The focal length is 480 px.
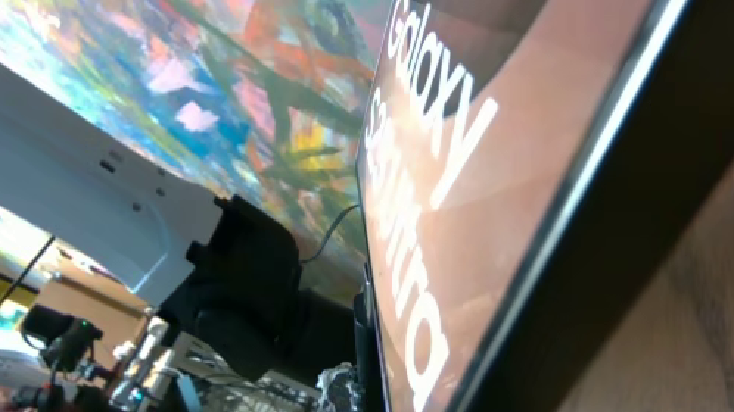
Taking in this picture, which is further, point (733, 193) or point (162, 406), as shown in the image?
point (162, 406)

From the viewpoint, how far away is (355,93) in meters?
0.982

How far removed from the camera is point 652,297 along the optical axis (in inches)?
8.15

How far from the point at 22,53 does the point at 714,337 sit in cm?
158.8

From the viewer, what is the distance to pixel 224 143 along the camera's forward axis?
4.337 ft

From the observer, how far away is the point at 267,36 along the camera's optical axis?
0.933 meters

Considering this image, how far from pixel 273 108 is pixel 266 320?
89.0 cm

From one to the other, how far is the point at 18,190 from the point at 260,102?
910 millimetres

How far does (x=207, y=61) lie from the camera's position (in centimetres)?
105.7

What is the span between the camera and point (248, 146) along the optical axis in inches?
51.01

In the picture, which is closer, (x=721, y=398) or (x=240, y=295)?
(x=721, y=398)

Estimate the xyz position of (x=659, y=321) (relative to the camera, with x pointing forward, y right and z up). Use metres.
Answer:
(0.198, 0.123, -0.049)

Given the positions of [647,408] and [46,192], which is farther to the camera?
[46,192]

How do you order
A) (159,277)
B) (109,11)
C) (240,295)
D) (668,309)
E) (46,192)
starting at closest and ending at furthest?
1. (668,309)
2. (46,192)
3. (159,277)
4. (240,295)
5. (109,11)

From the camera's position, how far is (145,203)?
26.6 cm

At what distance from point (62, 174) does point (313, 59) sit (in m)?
0.752

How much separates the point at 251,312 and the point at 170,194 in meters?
0.086

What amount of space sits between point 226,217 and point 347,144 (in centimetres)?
85.6

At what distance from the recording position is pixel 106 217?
25.4cm

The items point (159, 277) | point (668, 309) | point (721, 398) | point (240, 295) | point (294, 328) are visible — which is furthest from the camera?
point (294, 328)

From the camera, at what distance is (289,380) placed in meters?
0.310

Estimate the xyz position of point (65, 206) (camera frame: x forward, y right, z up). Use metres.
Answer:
(0.246, -0.156, 0.000)

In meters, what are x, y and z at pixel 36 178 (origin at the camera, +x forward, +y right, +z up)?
(0.239, -0.167, 0.014)
